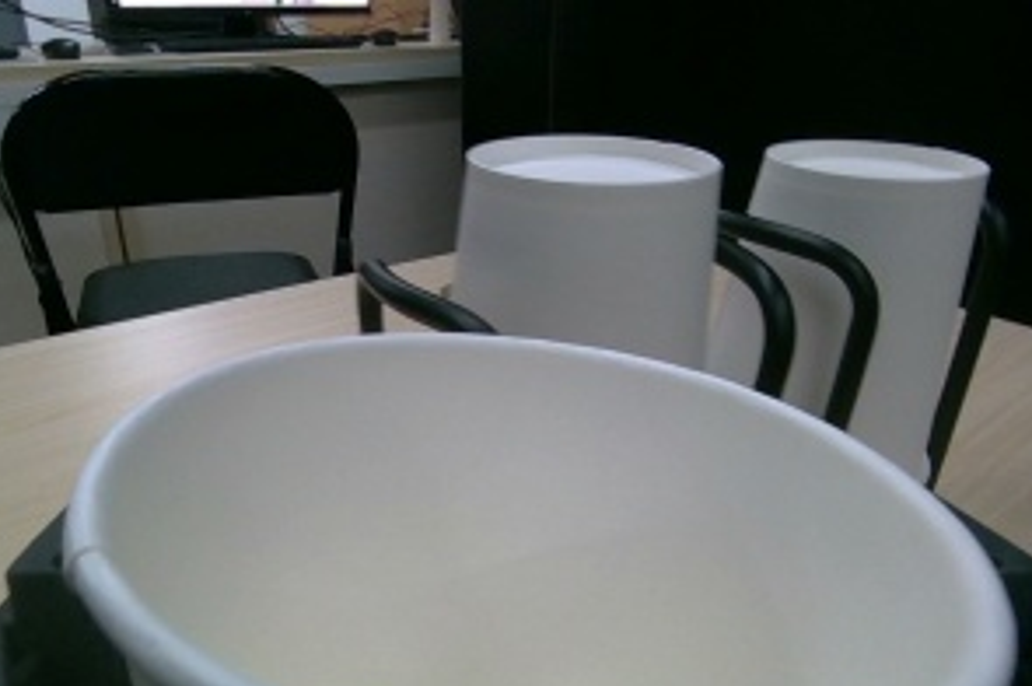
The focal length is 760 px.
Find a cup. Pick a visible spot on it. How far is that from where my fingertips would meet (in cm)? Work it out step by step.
Where the fingertips would meet: at (471, 470), depth ≈ 11.4 cm
Cup: at (540, 596), depth ≈ 10.4 cm
Forward = object depth − fingertip depth = 10.4 − 11.4 = -1.0 cm
Right of the fingertips ≈ 0.9 cm
Down from the fingertips ≈ 1.7 cm
Distance = √(forward² + right² + down²) = √((-1.0)² + 0.9² + 1.7²) = 2.2 cm
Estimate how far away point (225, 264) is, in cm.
132.9
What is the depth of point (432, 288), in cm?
54.3
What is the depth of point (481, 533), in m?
0.10
